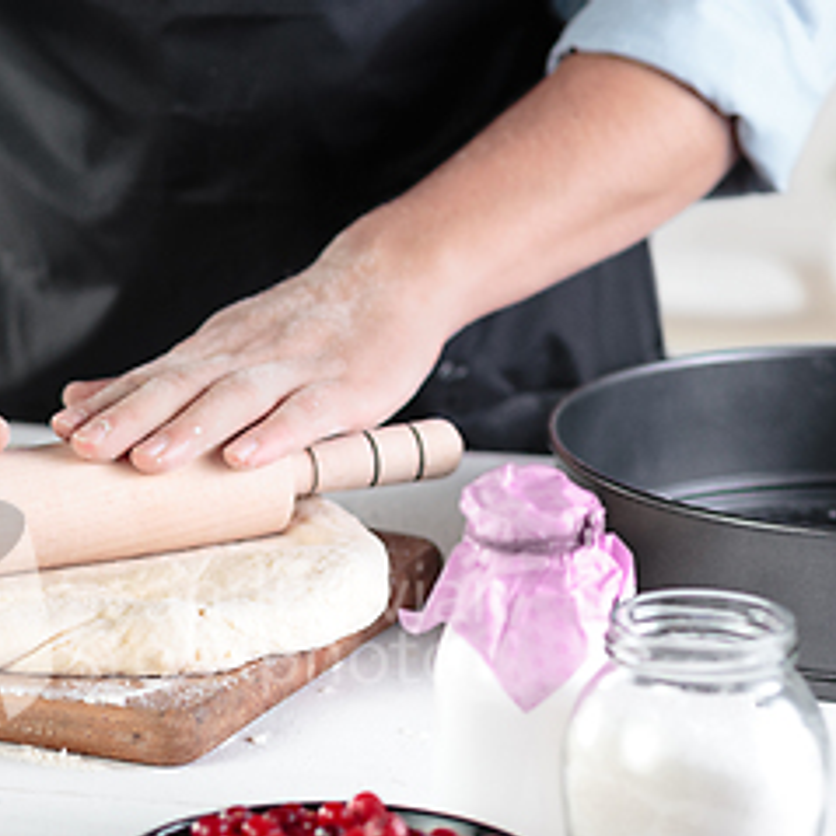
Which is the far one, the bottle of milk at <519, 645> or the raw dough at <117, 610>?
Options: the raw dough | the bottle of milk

the raw dough

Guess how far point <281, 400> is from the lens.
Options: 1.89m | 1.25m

1.25m

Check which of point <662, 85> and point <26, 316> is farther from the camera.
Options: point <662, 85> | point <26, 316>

point <26, 316>

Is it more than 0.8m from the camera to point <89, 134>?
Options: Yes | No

Yes

